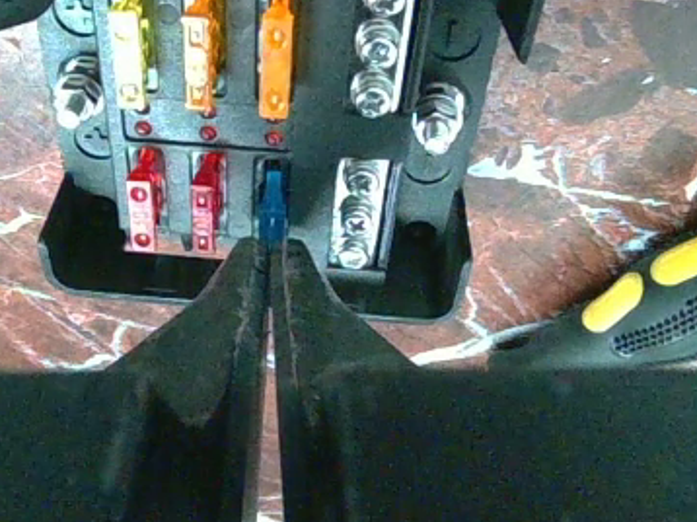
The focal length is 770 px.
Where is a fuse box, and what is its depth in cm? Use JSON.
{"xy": [267, 34], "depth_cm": 12.3}
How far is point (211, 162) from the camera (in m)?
0.146
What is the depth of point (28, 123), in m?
0.178
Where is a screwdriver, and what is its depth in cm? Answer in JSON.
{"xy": [696, 297], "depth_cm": 16.6}
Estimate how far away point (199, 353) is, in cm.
8.5
